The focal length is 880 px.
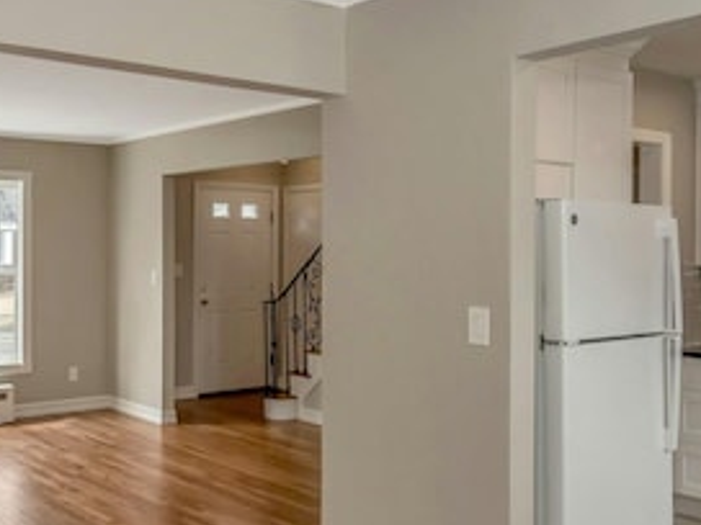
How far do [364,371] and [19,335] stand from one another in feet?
16.0

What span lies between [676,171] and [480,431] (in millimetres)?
2830

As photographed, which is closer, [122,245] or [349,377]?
[349,377]

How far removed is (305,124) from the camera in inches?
232

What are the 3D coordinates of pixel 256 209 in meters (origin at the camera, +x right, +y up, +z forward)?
(-0.97, 0.54, 8.80)

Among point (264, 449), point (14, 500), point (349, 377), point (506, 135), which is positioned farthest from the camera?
point (264, 449)

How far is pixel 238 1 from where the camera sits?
10.2ft

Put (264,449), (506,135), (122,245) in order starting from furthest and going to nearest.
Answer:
(122,245) → (264,449) → (506,135)

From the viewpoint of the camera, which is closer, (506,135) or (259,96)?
(506,135)

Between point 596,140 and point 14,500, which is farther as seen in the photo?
point 14,500

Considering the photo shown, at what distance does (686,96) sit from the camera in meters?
5.30

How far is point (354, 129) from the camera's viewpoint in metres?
3.47

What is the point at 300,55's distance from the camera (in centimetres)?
333

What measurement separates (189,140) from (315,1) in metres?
3.67

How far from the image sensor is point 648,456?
347cm

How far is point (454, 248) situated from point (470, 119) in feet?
1.46

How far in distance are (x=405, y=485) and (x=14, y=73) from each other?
9.90 ft

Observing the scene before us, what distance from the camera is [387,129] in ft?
11.0

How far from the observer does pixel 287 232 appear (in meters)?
9.07

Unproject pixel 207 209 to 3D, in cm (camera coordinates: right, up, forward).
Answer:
(-139, 51, 835)

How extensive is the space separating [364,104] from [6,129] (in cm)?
457

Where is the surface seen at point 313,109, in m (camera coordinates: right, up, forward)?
(-0.26, 1.02, 5.81)

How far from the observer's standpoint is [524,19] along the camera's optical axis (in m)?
2.90
